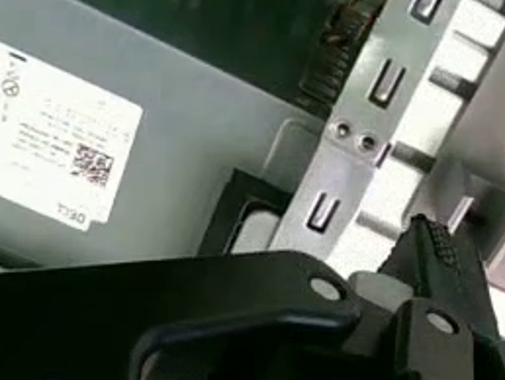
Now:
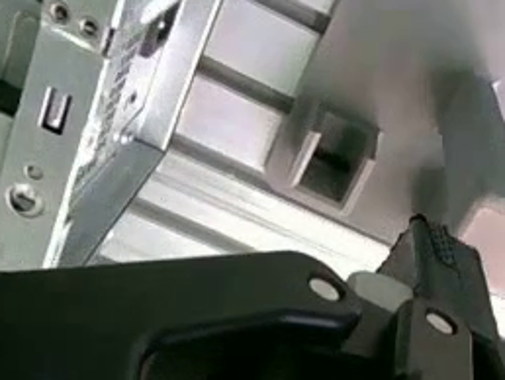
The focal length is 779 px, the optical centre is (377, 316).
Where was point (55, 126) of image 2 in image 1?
[319, 226]
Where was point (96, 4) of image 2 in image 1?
[379, 124]
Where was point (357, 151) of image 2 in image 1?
[497, 210]
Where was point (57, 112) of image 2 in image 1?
[323, 214]
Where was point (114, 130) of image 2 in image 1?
hidden
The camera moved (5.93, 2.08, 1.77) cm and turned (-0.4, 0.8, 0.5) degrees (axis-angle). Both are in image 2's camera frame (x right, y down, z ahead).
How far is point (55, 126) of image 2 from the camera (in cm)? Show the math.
Match in image 1: (319, 226)
Lens distortion: small
With the camera's turn undone = (319, 226) rotated by (0.4, -0.8, -0.5) degrees = (307, 221)
Parallax in x = 307 - 55 = 252 px
Pixels from centre = 307 - 377 = -70 px
Depth = (focal length × move right - pixels from centre × move ahead) / parallax = (779 × 5.93 - (-70) × 1.77) / 252 = (4619.47 - (-123.9)) / 252 = 4743.37 / 252 = 18.8 cm
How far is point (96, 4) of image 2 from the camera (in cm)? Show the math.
Match in image 1: (379, 124)
Lens distortion: small
With the camera's turn undone = (379, 124) rotated by (0.4, -0.8, -0.5) degrees = (366, 118)
Parallax in x = 366 - 96 = 270 px
Pixels from centre = 366 - 377 = -11 px
Depth = (focal length × move right - pixels from centre × move ahead) / parallax = (779 × 5.93 - (-11) × 1.77) / 270 = (4619.47 - (-19.47)) / 270 = 4638.94 / 270 = 17.2 cm
